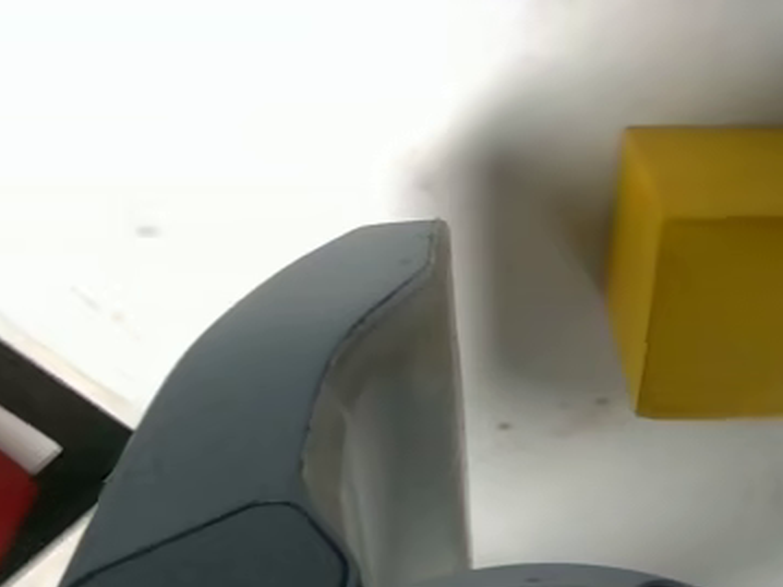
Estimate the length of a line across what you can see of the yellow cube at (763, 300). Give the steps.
Actual span: about 5.4 cm
Opposite edges: (763, 127), (763, 417)
Span in pixels = 417 - 127 = 290 px
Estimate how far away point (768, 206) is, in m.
0.132
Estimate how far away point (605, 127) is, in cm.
16.3
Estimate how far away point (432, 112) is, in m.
0.163
